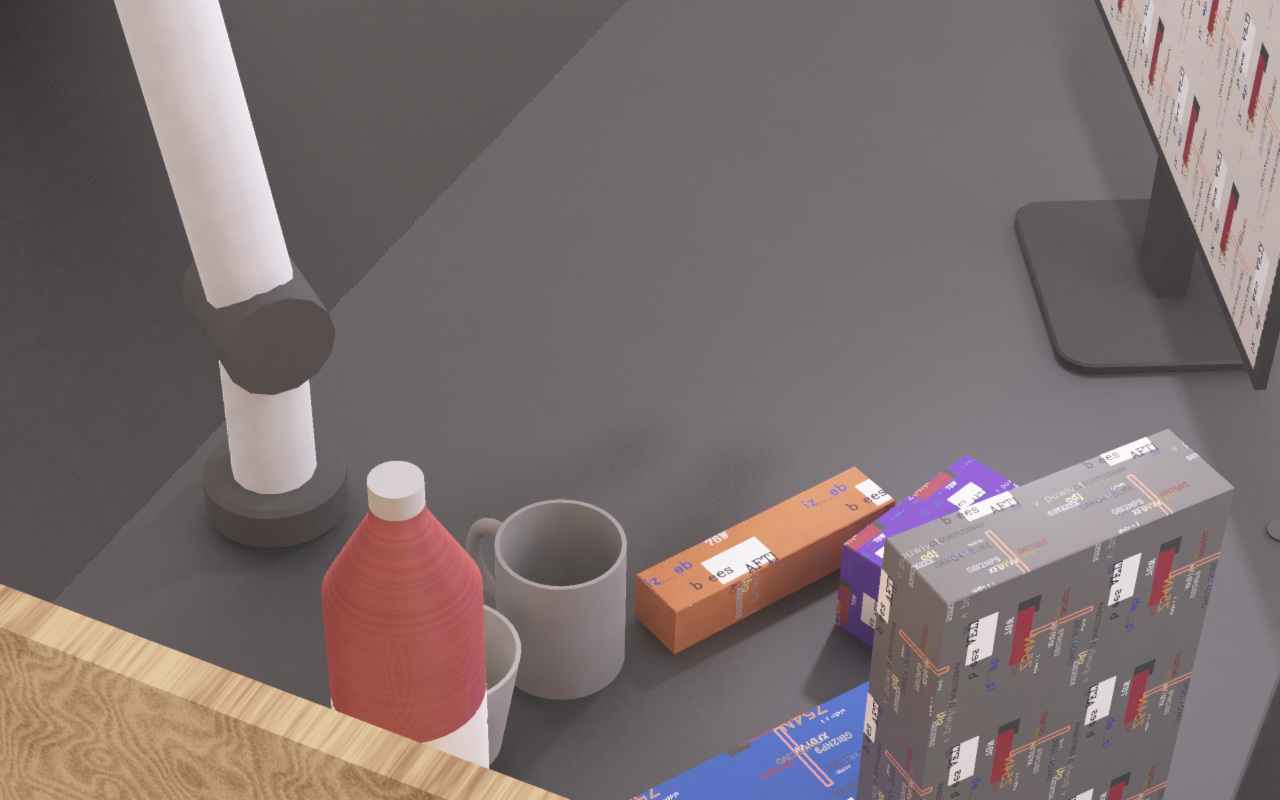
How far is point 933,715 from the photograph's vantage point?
1288 millimetres

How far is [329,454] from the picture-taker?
67.15 inches

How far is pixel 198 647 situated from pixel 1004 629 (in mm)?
589

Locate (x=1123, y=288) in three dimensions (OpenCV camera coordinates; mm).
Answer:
(383, -88, 1915)

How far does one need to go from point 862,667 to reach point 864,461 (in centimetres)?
20.9

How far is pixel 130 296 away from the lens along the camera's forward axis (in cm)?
316.4

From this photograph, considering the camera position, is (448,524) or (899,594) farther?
(448,524)

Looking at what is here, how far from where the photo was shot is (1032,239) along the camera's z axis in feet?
6.444

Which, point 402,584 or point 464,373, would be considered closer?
point 402,584

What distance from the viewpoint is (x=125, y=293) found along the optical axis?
3.169 meters

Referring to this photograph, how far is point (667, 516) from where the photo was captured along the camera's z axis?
1713 millimetres

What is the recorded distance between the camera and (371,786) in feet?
2.968

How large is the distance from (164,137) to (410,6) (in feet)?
7.589

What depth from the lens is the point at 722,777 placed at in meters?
1.484

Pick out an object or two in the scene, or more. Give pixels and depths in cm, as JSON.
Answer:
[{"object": "mug", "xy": [559, 618], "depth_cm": 152.8}, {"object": "monitor", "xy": [1207, 183], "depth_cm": 172.6}]

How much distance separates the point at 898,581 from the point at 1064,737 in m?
0.171

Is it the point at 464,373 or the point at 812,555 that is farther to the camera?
the point at 464,373

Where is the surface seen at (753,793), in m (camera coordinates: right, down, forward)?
(0.069, 0.240, 1.475)
